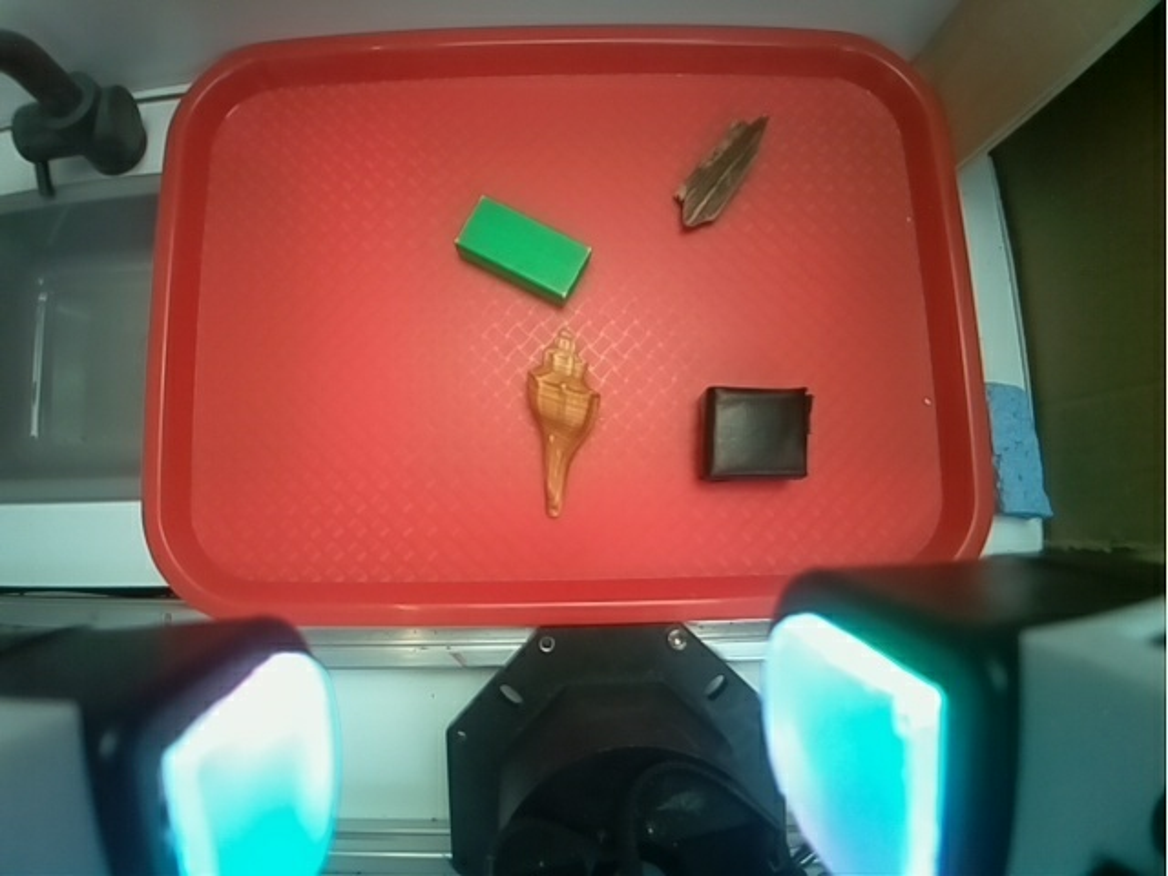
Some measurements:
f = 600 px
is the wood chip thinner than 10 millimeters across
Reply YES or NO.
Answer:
NO
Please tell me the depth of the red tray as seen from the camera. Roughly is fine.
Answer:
283 millimeters
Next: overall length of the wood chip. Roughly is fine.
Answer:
70 millimeters
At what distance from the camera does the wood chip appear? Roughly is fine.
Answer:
303 millimeters
